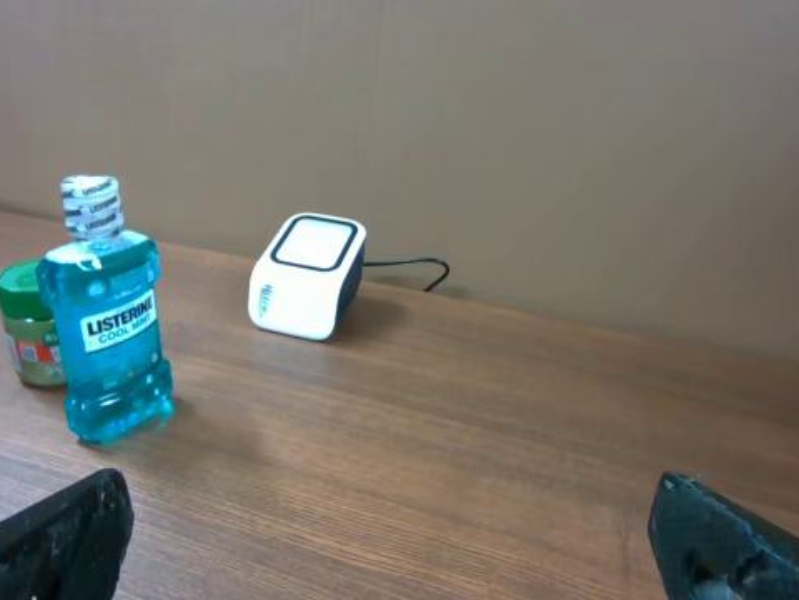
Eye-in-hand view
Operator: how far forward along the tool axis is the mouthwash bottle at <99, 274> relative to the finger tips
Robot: That'd be 9.0in.
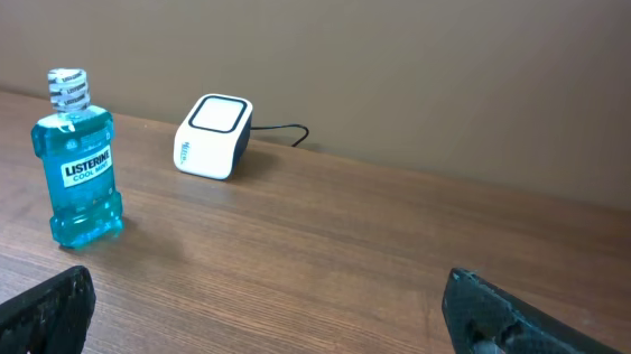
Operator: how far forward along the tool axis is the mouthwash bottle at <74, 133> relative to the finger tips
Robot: That'd be 9.0in.
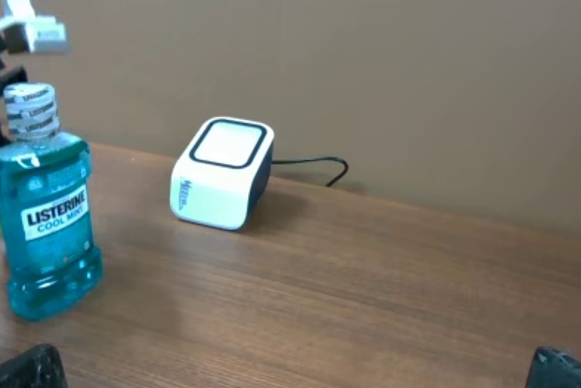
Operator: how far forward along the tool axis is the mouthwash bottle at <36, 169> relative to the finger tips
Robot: That'd be 9.0in.
